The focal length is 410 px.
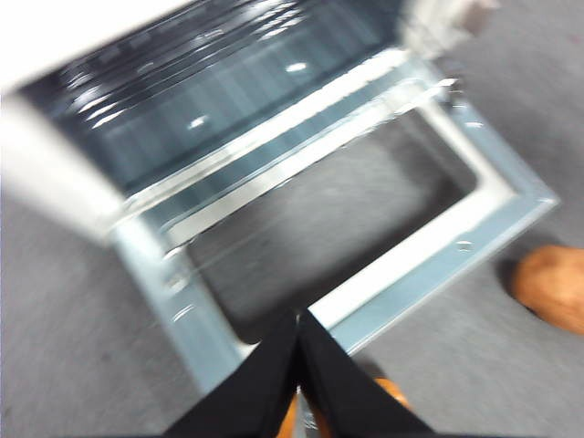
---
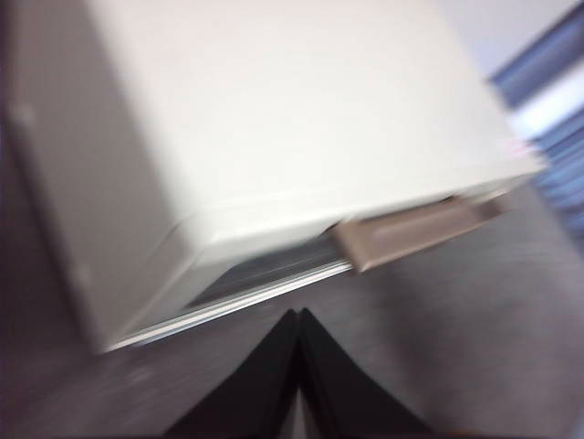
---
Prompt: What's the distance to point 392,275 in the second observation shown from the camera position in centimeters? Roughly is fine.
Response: 51

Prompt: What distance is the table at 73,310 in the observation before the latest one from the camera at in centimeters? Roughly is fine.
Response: 32

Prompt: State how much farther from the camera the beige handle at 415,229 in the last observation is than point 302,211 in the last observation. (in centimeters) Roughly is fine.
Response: 6

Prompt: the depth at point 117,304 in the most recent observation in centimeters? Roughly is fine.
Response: 22

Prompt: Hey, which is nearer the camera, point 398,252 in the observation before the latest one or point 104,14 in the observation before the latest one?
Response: point 104,14 in the observation before the latest one

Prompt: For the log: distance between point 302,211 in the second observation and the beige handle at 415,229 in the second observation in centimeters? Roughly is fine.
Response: 9

